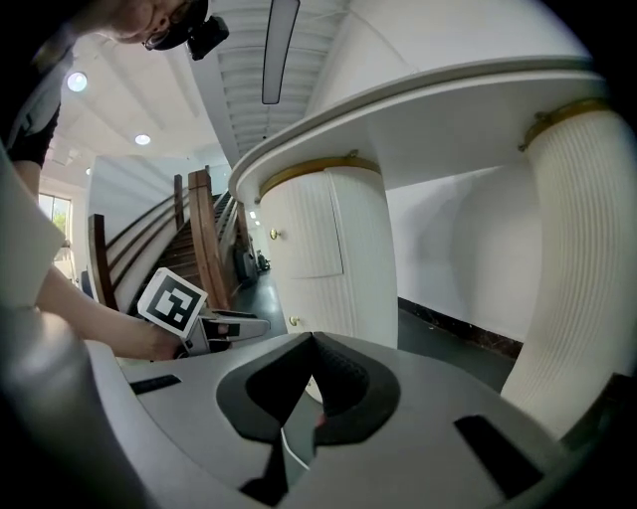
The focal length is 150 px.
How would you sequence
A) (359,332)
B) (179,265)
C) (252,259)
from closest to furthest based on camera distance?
(359,332) < (179,265) < (252,259)

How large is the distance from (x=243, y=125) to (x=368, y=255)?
2.900 meters

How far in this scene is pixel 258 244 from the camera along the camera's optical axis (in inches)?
161.67

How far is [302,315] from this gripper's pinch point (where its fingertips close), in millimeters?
264

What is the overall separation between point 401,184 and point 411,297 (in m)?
0.675

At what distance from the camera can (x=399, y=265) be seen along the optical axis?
889mm

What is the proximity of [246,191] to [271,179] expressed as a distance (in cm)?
9.6

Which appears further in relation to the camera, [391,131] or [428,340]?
[428,340]

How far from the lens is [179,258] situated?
1.755m

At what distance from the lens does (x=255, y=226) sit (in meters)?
4.074

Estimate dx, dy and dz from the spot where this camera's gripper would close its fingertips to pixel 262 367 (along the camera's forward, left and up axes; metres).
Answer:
(-0.046, 0.020, -0.001)

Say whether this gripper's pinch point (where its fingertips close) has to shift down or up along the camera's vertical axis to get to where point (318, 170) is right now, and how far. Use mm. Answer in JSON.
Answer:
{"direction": "up", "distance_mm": 231}

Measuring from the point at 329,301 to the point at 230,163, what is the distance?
3464 mm

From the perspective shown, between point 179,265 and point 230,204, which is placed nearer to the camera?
point 179,265

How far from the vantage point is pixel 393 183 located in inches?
19.81

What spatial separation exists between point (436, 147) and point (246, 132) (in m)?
2.972

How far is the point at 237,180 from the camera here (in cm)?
32.1

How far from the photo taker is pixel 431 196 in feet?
1.959

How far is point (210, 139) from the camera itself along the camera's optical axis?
2581 mm

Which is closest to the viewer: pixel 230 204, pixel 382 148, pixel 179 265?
pixel 382 148

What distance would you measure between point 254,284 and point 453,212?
9.239 ft

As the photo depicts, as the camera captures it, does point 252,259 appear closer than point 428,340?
No

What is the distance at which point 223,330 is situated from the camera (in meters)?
0.190

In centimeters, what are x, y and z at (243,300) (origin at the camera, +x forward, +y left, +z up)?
(181.2, 97.9, -59.4)

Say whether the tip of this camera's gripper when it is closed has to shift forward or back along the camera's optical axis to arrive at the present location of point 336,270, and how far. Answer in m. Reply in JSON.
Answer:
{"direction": "forward", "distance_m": 0.201}

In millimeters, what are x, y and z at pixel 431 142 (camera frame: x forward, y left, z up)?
(230, -244, 243)

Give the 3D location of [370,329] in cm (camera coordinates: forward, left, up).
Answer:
(33.1, -12.8, -17.9)
